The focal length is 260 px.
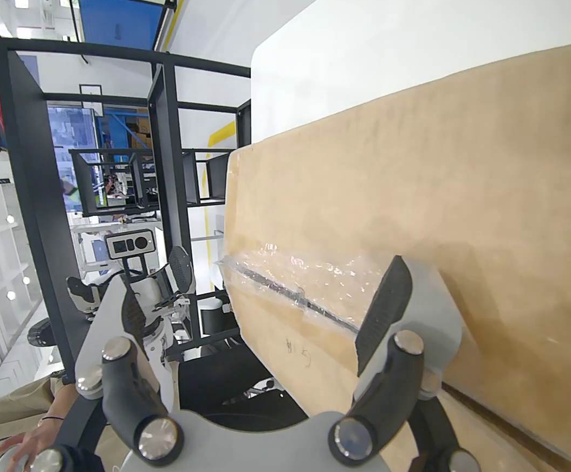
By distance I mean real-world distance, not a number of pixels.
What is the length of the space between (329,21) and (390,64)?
13.4cm

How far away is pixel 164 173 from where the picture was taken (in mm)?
874

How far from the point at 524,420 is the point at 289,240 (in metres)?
0.156

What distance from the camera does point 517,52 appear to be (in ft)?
0.669

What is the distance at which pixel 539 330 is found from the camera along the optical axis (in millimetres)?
86

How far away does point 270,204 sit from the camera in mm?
228

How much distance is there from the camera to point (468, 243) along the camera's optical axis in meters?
0.103

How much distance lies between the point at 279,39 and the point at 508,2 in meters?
0.365

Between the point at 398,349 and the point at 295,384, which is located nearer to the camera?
the point at 398,349

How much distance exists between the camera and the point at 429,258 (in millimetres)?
116

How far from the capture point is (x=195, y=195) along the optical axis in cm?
159.6

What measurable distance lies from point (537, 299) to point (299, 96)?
44.3 centimetres

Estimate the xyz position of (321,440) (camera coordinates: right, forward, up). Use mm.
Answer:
(8, 57, -46)

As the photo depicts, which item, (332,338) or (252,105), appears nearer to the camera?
(332,338)

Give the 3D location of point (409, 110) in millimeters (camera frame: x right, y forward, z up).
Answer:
(55, 119, 55)

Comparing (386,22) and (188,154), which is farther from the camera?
(188,154)

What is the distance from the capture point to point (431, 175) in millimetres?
114
